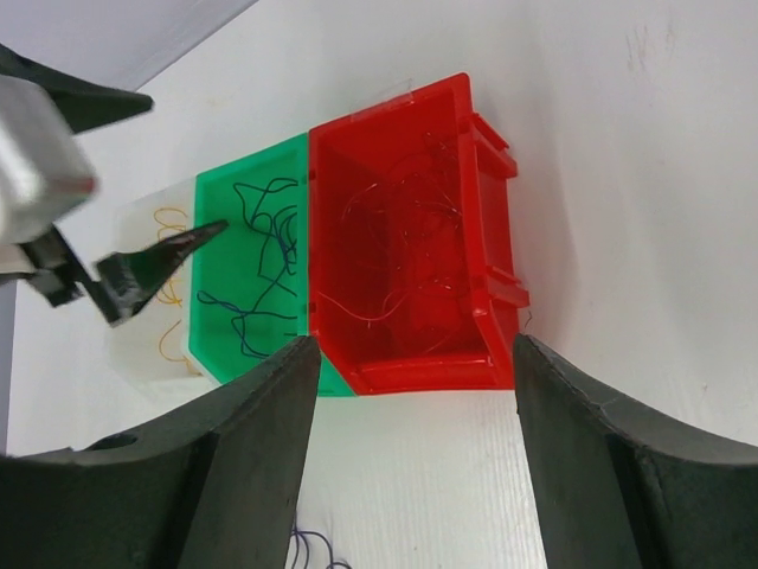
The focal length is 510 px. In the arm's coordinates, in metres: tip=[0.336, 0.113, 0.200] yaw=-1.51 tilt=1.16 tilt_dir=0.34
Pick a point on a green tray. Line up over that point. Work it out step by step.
Green tray: pixel (251, 267)
Spot straight below the gripper: (581, 367)
Offset right in the image ≈ -0.262 m
Offset up in the image ≈ 0.087 m
Image right, in the arm's axes = (cos(yaw), sin(yaw)) = (cos(-1.51), sin(-1.51)) = (0.061, -0.998)
Image up, in the arm's axes = (-sin(yaw), cos(yaw)) = (0.998, 0.061)
Move = offset right × image right + offset up × image up = -0.262 × (0.061, -0.998) + 0.087 × (0.998, 0.061) = (0.071, 0.267) m
New position = tip + move = (0.336, 0.113) + (0.071, 0.267) = (0.407, 0.380) m
Length of the move = √(0.071² + 0.267²) = 0.276 m
Already lined up (within 0.02 m)? 0.276 ≥ 0.02, so no
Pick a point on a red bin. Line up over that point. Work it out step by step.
Red bin: pixel (418, 295)
Spot straight below the gripper: (581, 367)
Offset right in the image ≈ -0.112 m
Offset up in the image ≈ 0.053 m
Image right, in the arm's axes = (cos(yaw), sin(yaw)) = (cos(-1.51), sin(-1.51)) = (0.061, -0.998)
Image up, in the arm's axes = (-sin(yaw), cos(yaw)) = (0.998, 0.061)
Move = offset right × image right + offset up × image up = -0.112 × (0.061, -0.998) + 0.053 × (0.998, 0.061) = (0.046, 0.115) m
New position = tip + move = (0.336, 0.113) + (0.046, 0.115) = (0.382, 0.228) m
Length of the move = √(0.046² + 0.115²) = 0.124 m
Already lined up (within 0.02 m)? 0.124 ≥ 0.02, so no
